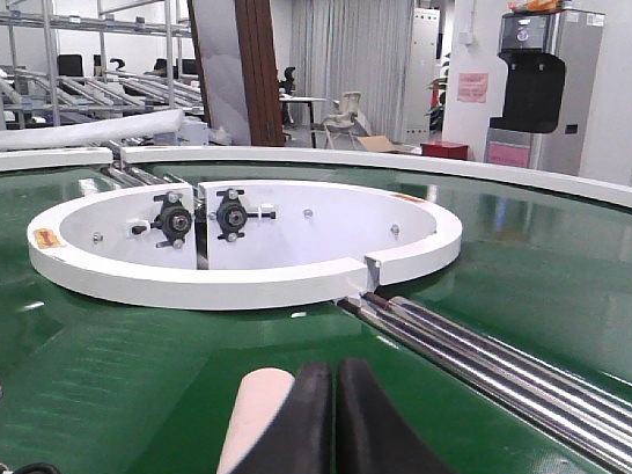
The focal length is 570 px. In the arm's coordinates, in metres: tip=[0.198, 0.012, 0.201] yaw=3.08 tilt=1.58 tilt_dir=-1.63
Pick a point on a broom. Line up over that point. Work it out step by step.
Broom: at (256, 420)
Spot straight below the gripper: (332, 401)
Gap right in the picture ≈ -0.037 m
Gap up in the picture ≈ 0.185 m, ignoring height (the point only appears below the landing spot because of the viewpoint)
Picture right, in the arm's axes = (cos(yaw), sin(yaw)) = (cos(3.08), sin(3.08)) = (-0.998, 0.062)
Picture up, in the arm's axes = (-sin(yaw), cos(yaw)) = (-0.062, -0.998)
Move = gap right * picture right + gap up * picture up = -0.037 * (-0.998, 0.062) + 0.185 * (-0.062, -0.998) = (0.025, -0.187) m
Target = tip + move = (0.198, 0.012) + (0.025, -0.187) = (0.223, -0.175) m
Length of the move = sqrt(0.025^2 + (-0.187)^2) = 0.189 m
Lined up before moving (within 0.02 m)? 0.189 >= 0.02, so no
